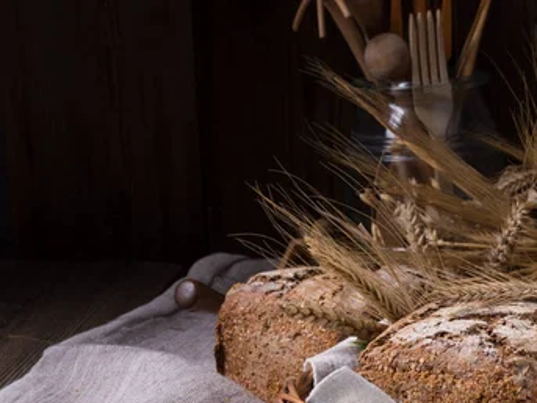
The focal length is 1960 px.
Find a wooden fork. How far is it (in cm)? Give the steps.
Pixel: (431, 74)
Opposite edges: (423, 14), (440, 138)
Size in pixels = sqrt((440 - 423)^2 + (138 - 14)^2) = 125 px
Physical size: about 11.6 cm
Distance = focal length * physical size / size in pixels = 1960 * 11.6 / 125 = 181.9 cm
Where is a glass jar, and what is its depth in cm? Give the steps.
Pixel: (457, 130)
Opposite edges: (353, 129), (493, 127)
Size in pixels = sqrt((493 - 353)^2 + (129 - 127)^2) = 140 px
Physical size: about 13.4 cm
Distance = focal length * physical size / size in pixels = 1960 * 13.4 / 140 = 187.6 cm
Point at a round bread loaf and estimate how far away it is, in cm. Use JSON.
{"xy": [490, 361], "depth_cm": 140.4}
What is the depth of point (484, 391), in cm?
139.6
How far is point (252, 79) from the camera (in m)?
2.141
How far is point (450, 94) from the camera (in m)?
1.838
